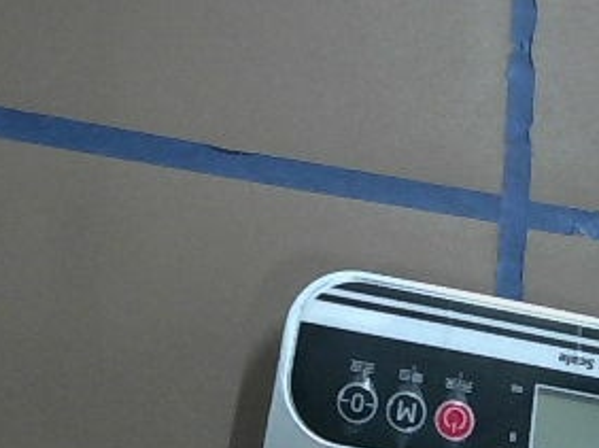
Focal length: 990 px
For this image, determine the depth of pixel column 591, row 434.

28.6 cm

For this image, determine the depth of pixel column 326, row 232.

31.5 cm

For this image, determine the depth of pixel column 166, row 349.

29.6 cm

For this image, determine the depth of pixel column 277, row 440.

27.3 cm

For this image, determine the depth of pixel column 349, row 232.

31.6 cm

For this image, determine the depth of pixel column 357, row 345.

28.3 cm

